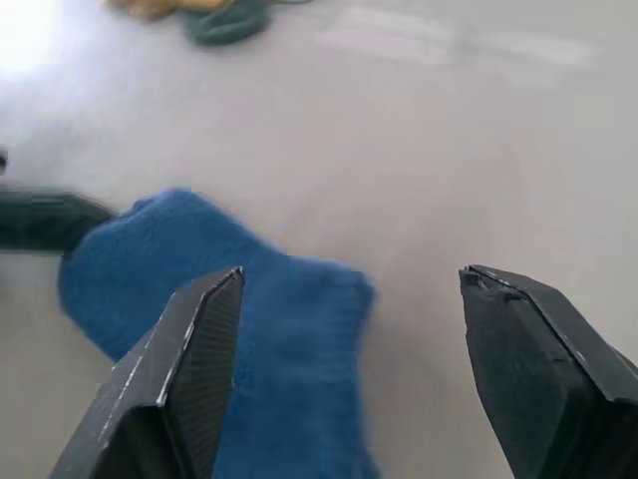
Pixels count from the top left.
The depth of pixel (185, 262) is 175 mm.
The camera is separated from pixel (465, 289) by 99 mm.
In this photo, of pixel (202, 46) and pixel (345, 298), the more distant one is pixel (202, 46).
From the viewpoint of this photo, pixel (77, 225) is 189 mm away.
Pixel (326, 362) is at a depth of 140 mm.
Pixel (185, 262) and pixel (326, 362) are 78 mm apart.
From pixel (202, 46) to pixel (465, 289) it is 298 mm.
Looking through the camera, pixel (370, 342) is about 153 mm away.
